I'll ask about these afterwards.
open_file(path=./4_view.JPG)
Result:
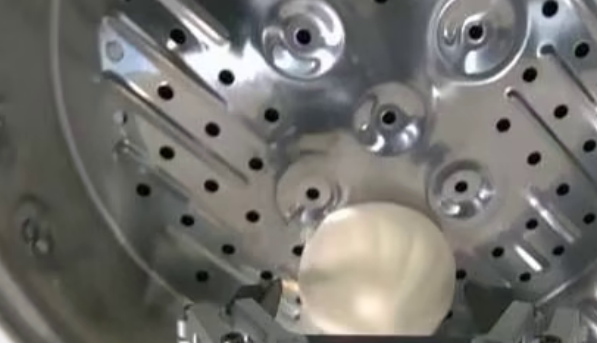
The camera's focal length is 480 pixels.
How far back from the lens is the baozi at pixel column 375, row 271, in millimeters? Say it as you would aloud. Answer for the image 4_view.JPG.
Two hundred thirty-four millimetres.
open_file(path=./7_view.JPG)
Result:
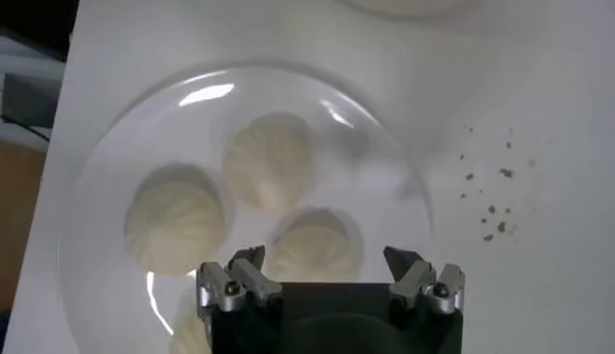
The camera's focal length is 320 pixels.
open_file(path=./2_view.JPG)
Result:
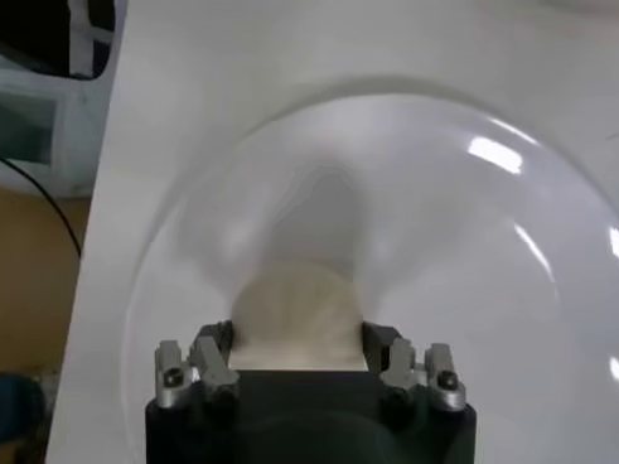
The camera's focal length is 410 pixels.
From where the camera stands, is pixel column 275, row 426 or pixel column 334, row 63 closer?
Pixel column 275, row 426.
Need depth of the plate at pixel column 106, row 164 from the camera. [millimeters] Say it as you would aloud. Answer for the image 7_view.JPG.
Two hundred seventy-one millimetres.
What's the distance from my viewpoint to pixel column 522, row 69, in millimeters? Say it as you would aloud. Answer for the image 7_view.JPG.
Three hundred forty-two millimetres.
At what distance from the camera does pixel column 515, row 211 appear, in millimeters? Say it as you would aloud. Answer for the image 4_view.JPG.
Two hundred thirty-one millimetres.
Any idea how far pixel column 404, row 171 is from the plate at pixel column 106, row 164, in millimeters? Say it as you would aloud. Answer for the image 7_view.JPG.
Two hundred sixty-nine millimetres.
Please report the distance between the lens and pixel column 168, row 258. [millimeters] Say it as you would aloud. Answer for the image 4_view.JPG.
Two hundred fifty-three millimetres.
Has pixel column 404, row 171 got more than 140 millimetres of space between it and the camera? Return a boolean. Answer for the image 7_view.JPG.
True
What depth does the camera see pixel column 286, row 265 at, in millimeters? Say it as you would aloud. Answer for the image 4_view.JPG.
Two hundred fifty-three millimetres.
